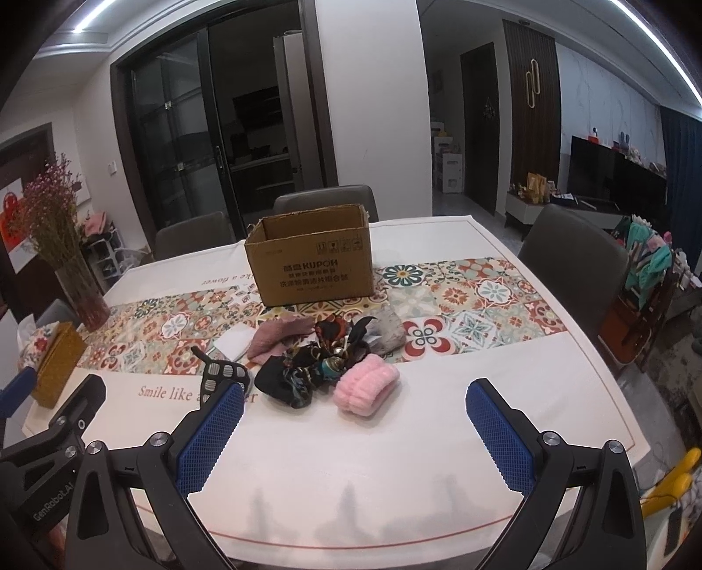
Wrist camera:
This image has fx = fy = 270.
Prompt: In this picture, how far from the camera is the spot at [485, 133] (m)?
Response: 2.46 meters

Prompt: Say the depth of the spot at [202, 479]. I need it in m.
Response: 0.07 meters

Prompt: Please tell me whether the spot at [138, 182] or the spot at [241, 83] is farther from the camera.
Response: the spot at [241, 83]

